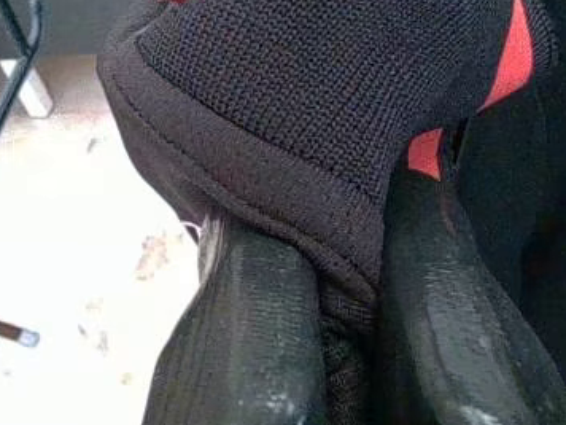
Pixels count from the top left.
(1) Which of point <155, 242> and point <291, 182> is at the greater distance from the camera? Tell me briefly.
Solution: I'd go with point <155, 242>.
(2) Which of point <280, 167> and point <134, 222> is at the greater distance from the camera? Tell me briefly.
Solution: I'd go with point <134, 222>.
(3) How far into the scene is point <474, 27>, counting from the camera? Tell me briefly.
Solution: I'd estimate 78 millimetres.
